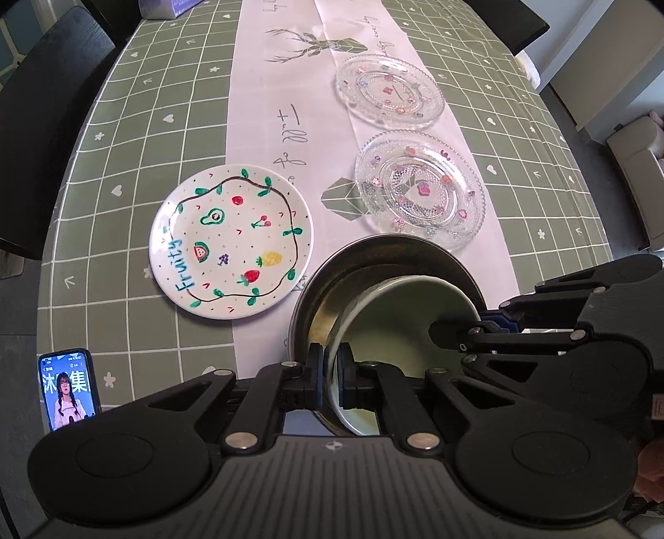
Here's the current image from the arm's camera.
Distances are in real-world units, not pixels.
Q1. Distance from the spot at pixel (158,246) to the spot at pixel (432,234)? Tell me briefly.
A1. Best guess: 10 inches.

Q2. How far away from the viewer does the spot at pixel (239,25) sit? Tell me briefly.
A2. About 15 inches from the camera.

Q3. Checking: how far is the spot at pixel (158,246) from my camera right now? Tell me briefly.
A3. Maybe 10 inches.

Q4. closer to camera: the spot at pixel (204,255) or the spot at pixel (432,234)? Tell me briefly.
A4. The spot at pixel (204,255) is closer.

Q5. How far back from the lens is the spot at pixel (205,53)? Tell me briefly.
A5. About 13 inches from the camera.

